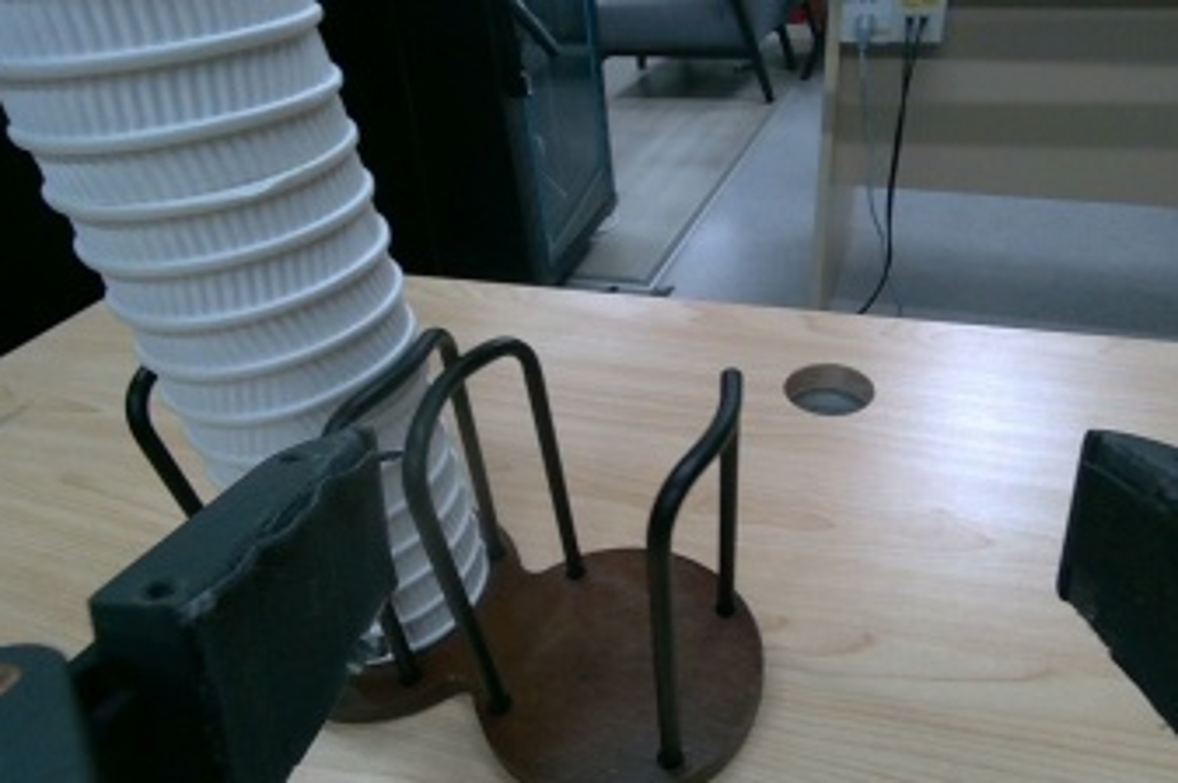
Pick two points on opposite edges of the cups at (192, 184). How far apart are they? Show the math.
True size ≈ 7.8 cm
Edge pixels: (74, 251), (339, 102)
Size in pixels = √((339 - 74)² + (251 - 102)²) = 304 px
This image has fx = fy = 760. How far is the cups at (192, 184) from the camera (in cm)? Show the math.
Depth = focal length · true size / size in pixels = 760 · 7.8 / 304 = 19.5 cm
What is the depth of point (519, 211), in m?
1.592
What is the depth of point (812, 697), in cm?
27.5
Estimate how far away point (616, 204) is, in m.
2.232
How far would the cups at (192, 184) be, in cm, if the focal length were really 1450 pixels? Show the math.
Depth = focal length · true size / size in pixels = 1450 · 7.8 / 304 = 37.2 cm
